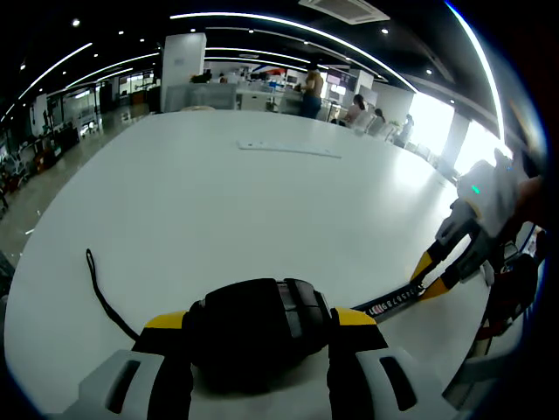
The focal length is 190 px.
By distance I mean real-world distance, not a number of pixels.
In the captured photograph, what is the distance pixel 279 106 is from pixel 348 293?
11.174ft

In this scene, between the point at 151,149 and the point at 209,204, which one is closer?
the point at 209,204

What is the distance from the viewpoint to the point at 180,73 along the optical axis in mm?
3473

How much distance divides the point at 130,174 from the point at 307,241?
0.34 m

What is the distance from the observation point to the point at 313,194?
310 millimetres

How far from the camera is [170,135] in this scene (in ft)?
1.51

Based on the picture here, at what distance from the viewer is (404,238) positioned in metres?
0.27

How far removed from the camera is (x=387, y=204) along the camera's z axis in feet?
1.12

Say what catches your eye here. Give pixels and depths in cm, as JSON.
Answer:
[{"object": "tape measure", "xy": [288, 307], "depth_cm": 7.7}]

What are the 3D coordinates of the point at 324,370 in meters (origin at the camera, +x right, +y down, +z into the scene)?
(0.048, 0.126, 0.116)

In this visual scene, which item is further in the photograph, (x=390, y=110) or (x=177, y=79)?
(x=390, y=110)

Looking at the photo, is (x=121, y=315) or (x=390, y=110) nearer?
(x=121, y=315)

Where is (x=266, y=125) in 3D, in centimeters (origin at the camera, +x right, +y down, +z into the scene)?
(-0.5, -36.8, 63.7)

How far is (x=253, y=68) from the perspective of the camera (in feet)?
14.48

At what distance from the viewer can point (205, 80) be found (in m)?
2.51

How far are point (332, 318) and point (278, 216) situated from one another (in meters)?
0.17

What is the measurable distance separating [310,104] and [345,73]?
134.2cm

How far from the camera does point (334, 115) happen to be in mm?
2995
